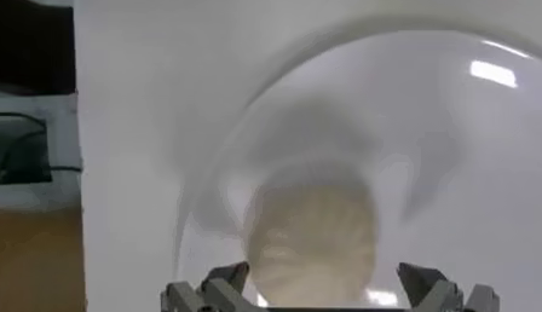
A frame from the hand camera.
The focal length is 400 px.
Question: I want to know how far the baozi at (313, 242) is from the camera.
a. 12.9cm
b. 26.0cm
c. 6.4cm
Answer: b

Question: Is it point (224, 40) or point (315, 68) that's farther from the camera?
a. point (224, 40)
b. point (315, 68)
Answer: a

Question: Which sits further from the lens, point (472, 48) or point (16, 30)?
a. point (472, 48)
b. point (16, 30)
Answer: b

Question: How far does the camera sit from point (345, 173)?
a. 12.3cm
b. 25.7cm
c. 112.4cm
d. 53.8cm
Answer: b

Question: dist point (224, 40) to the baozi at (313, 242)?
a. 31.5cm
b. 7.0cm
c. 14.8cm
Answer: c

